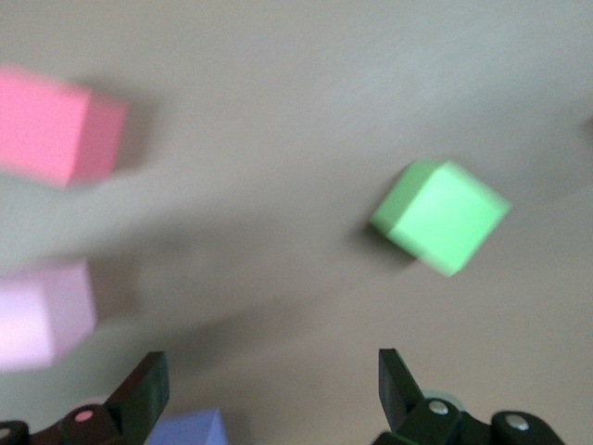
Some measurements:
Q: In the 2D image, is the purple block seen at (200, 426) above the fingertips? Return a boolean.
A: false
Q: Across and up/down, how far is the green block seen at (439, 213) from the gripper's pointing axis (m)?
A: right: 0.111m, then up: 0.056m
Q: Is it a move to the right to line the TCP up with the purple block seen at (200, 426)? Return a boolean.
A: false
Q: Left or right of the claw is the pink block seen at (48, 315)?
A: left
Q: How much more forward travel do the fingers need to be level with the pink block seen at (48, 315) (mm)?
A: 108mm
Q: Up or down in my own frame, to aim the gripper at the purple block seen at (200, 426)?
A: down
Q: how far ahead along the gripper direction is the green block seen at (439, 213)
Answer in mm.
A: 93mm
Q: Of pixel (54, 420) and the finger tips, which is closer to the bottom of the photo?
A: pixel (54, 420)
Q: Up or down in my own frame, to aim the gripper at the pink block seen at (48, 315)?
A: down
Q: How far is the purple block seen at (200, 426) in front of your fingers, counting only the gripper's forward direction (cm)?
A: 13.9cm
